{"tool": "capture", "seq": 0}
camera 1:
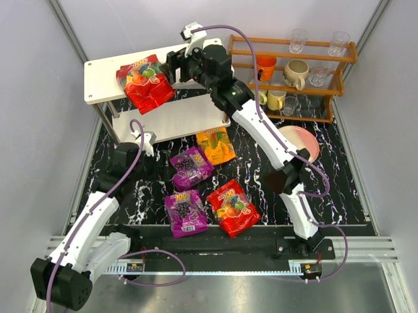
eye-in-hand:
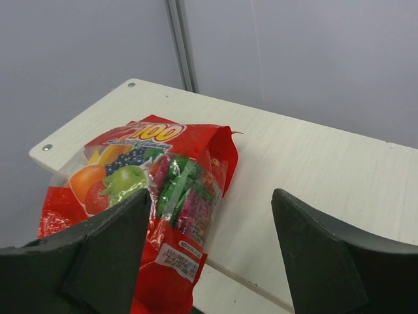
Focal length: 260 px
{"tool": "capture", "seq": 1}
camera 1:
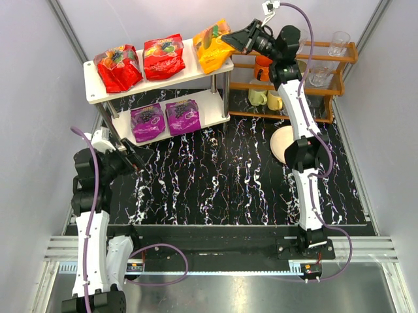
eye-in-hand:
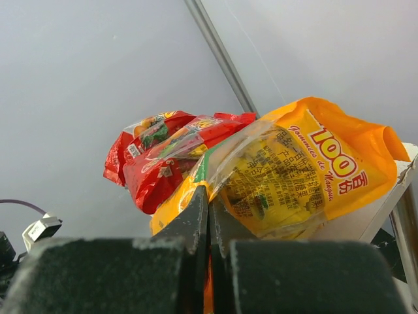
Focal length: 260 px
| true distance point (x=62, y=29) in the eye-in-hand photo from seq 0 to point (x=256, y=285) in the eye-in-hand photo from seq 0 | 50.0 cm |
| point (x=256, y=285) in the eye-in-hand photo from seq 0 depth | 18.9 cm |
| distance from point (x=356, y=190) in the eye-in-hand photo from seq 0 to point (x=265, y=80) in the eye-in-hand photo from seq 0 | 32.1 cm |
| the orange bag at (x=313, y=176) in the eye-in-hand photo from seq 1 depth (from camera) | 13.5 cm |
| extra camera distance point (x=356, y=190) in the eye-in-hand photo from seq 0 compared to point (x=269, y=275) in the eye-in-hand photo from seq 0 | 4.0 cm |
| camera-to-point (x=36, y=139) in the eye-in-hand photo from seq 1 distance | 68.2 cm |
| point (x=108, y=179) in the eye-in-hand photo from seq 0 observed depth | 19.5 cm |
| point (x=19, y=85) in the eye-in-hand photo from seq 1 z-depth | 62.7 cm |
